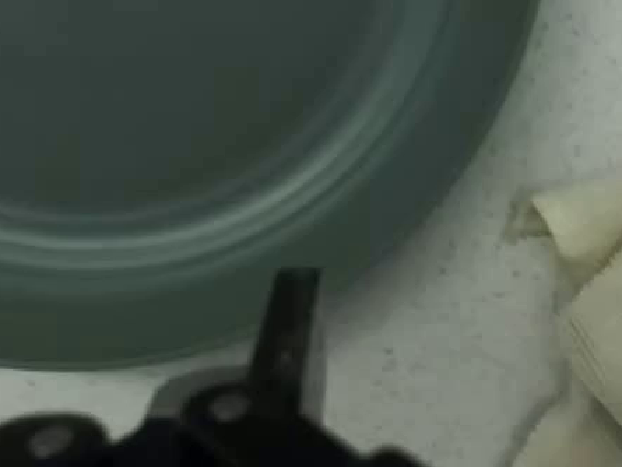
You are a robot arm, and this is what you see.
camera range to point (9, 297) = 12 inches.
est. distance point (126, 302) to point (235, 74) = 3 inches.
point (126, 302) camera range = 12 inches.
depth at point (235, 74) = 12 inches.
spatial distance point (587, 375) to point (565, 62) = 4 inches.
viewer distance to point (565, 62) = 12 inches.
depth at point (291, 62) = 11 inches.
